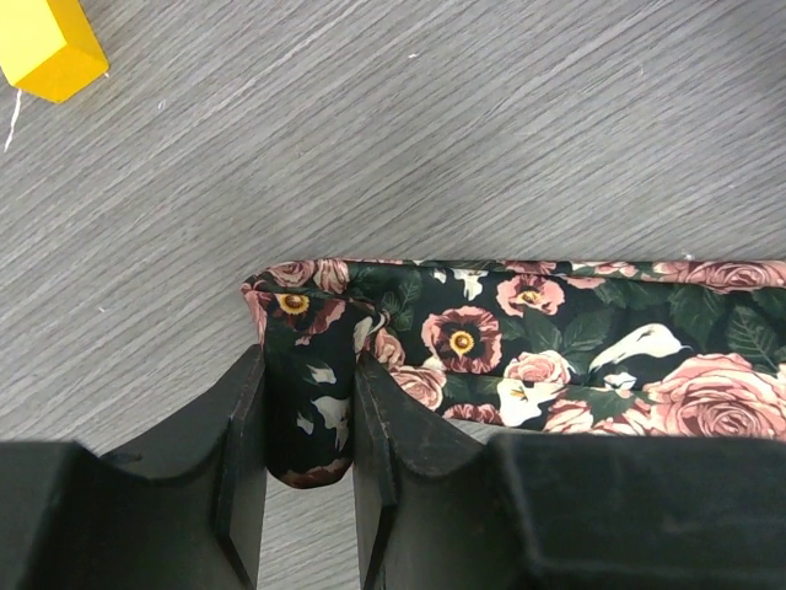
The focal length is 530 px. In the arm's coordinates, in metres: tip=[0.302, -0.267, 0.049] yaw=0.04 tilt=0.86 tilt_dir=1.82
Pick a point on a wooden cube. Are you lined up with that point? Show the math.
Wooden cube: pixel (39, 36)
Where the gripper would land if it went straight down: (305, 361)
Error right in the picture ≈ -0.088 m
Error up in the picture ≈ 0.101 m
Picture right, in the arm's axes = (cos(yaw), sin(yaw)) = (cos(0.04), sin(0.04)) = (0.999, 0.040)
Picture up, in the arm's axes = (-sin(yaw), cos(yaw)) = (-0.040, 0.999)
Move = error right · picture right + error up · picture up = -0.088 · (0.999, 0.040) + 0.101 · (-0.040, 0.999) = (-0.092, 0.097) m
Target = tip + move = (0.302, -0.267) + (-0.092, 0.097) = (0.210, -0.170) m
Length of the move = √((-0.092)² + 0.097²) = 0.134 m
Lined up (within 0.02 m)? 0.134 ≥ 0.02, so no
